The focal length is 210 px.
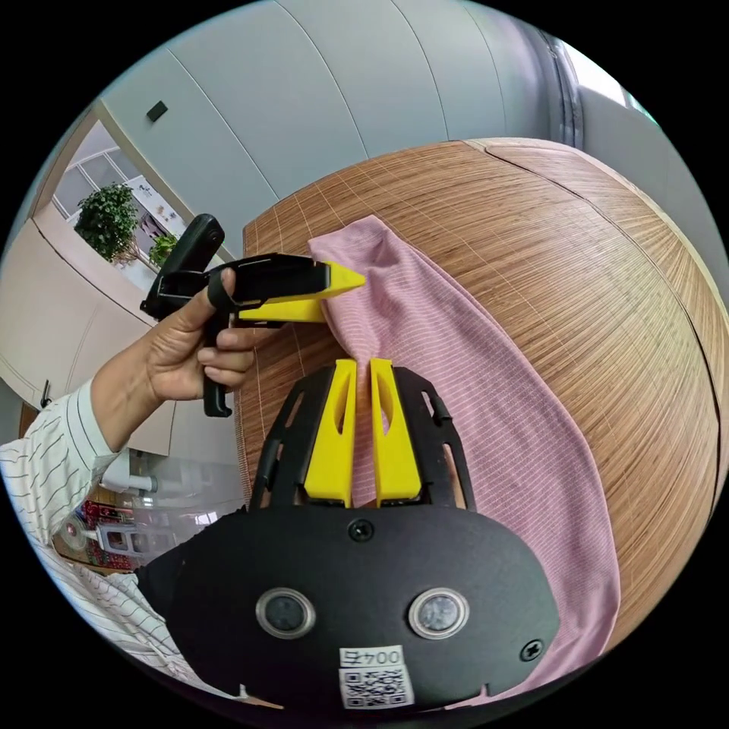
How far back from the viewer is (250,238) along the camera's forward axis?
0.646 m

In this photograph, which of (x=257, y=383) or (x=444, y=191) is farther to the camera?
(x=444, y=191)

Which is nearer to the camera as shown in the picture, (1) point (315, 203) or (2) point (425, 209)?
(2) point (425, 209)

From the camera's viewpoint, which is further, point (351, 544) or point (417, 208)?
point (417, 208)

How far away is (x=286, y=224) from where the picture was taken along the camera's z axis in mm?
584

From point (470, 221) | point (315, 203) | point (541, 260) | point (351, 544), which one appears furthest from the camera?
point (315, 203)

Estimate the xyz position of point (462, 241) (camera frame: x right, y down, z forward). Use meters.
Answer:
(0.188, -0.252, 0.344)

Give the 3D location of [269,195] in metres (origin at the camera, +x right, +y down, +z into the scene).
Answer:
(-0.681, -1.219, 1.089)

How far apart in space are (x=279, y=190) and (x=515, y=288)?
5.273 ft

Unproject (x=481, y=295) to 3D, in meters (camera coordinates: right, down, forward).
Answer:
(0.179, -0.116, 0.292)

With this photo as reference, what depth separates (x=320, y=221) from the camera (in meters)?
0.516

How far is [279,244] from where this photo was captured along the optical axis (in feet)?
1.764

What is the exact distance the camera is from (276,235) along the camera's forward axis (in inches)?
22.68

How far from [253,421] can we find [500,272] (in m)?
0.495

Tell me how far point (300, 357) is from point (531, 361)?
0.350 meters

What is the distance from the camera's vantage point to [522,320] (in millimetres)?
259

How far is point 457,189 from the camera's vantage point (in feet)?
1.385

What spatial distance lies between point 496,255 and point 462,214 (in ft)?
0.517

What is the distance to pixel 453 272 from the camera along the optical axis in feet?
1.056

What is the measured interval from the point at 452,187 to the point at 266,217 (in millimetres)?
723

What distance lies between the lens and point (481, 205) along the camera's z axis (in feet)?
1.228

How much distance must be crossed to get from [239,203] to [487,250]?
5.408ft

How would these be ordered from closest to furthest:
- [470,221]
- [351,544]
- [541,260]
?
[351,544] < [541,260] < [470,221]
